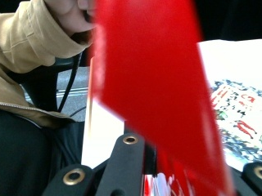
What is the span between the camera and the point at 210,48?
0.52 meters

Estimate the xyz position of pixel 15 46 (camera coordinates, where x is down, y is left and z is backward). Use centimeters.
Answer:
(-9.6, 21.5, -33.6)

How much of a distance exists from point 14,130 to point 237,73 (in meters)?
0.48

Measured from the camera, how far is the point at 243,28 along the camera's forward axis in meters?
1.29

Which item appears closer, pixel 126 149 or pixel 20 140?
pixel 126 149

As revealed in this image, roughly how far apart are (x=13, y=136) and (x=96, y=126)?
132mm

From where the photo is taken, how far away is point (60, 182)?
5.7 cm

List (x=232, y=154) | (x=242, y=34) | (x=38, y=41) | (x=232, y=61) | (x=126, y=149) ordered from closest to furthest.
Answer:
(x=126, y=149), (x=232, y=154), (x=38, y=41), (x=232, y=61), (x=242, y=34)

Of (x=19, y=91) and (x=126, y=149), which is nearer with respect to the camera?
(x=126, y=149)

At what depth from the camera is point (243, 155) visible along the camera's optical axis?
0.26 meters

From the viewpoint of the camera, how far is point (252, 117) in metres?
0.30

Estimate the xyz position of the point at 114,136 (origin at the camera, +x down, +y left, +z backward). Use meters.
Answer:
(0.067, 0.029, -0.309)

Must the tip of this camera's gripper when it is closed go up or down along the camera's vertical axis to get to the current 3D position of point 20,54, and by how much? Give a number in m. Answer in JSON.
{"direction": "up", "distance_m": 0.091}

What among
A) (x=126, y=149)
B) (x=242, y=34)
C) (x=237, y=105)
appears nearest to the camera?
(x=126, y=149)

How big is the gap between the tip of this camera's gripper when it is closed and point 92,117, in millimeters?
255

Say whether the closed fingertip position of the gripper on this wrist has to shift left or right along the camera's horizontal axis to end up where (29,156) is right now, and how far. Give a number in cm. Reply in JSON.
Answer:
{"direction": "left", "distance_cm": 17.6}

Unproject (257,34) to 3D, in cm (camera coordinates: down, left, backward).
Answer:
(-49.0, -97.6, -133.9)

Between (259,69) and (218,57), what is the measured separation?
0.336 feet

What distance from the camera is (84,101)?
139.0 centimetres

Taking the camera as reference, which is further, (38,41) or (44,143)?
(44,143)

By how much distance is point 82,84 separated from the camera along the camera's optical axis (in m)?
1.54

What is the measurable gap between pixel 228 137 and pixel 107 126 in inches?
8.04

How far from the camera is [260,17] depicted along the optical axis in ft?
4.07

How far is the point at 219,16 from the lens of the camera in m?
1.19

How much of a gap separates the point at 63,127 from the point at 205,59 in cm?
41.0

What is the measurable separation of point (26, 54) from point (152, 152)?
13.79 inches

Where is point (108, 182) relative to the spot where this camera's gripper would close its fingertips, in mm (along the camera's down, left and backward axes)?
(20, 18, 56)
